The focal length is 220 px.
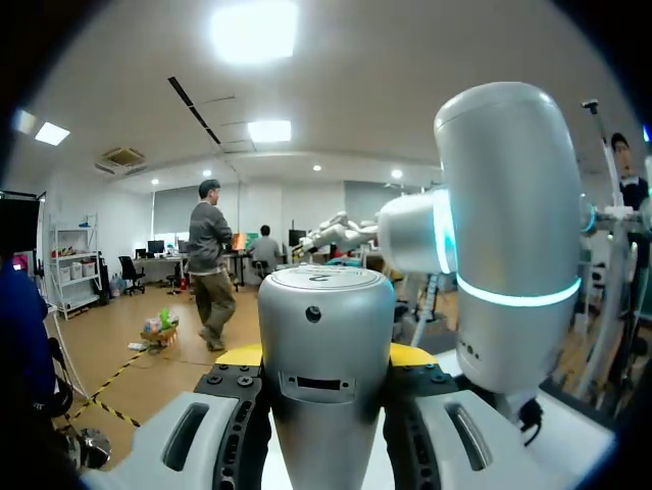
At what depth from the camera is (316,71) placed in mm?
1553

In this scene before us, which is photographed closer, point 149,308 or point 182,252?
point 149,308

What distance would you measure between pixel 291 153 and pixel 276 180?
1.23 m

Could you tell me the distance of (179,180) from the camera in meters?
3.91

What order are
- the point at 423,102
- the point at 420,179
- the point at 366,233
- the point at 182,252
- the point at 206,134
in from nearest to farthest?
the point at 366,233, the point at 423,102, the point at 206,134, the point at 182,252, the point at 420,179

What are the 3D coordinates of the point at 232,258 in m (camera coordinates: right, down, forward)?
(-1.980, 0.278, 4.257)

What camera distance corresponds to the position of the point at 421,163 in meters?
3.96

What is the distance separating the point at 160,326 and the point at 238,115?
8.512ft

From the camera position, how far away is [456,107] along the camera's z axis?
0.264 ft

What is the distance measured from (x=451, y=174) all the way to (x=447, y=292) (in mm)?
4197

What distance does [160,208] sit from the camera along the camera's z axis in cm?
422.9

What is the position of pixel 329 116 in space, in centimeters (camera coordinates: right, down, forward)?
(3.1, -166.5, 245.5)

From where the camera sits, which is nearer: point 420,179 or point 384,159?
point 384,159

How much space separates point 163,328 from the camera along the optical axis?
5.509 ft

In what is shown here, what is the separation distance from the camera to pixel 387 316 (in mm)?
70

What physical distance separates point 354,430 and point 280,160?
4.15 m

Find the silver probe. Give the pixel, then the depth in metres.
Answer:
(326, 327), 0.062 metres

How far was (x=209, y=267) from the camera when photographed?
1775 mm
